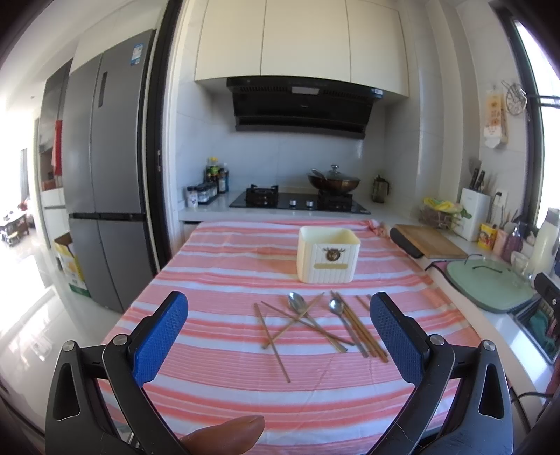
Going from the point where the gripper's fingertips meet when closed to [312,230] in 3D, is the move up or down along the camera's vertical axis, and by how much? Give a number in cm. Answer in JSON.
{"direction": "up", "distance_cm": 3.8}

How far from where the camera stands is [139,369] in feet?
0.188

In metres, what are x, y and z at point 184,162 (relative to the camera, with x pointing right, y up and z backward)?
(-0.494, 0.367, -1.027)

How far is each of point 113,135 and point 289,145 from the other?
1141 millimetres

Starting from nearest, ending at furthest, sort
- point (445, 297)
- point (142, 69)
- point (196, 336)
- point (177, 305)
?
point (177, 305) → point (196, 336) → point (445, 297) → point (142, 69)

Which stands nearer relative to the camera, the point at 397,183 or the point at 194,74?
the point at 194,74

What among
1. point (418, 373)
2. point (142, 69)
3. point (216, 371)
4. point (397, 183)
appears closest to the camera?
point (418, 373)

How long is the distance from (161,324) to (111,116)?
1.271m

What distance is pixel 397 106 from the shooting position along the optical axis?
3.585 feet

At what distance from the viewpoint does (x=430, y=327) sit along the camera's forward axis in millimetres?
386

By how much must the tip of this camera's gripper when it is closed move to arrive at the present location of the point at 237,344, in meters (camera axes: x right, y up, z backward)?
(-0.078, -0.183, -0.242)

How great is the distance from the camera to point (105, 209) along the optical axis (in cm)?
95.7

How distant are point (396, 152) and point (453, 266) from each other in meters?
0.963

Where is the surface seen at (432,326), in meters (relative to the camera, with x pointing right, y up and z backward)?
(0.372, -0.229, -0.387)

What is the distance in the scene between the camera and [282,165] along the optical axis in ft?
4.858

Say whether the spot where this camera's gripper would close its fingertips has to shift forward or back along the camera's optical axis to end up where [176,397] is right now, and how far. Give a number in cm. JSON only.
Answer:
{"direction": "forward", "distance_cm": 10.8}

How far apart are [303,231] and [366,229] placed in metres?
0.478

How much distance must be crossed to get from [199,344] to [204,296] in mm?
160

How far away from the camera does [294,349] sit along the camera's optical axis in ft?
1.207

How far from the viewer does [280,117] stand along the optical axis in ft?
4.105

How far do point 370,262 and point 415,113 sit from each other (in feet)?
3.045

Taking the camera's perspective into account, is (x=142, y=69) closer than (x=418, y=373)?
No

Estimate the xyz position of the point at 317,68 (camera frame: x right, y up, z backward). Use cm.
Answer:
(21.6, 88.4, -91.6)

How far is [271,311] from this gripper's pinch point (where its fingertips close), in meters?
0.374

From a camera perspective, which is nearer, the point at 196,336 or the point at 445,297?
the point at 196,336

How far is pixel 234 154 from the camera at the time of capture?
1453mm

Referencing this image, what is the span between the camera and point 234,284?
56.3cm
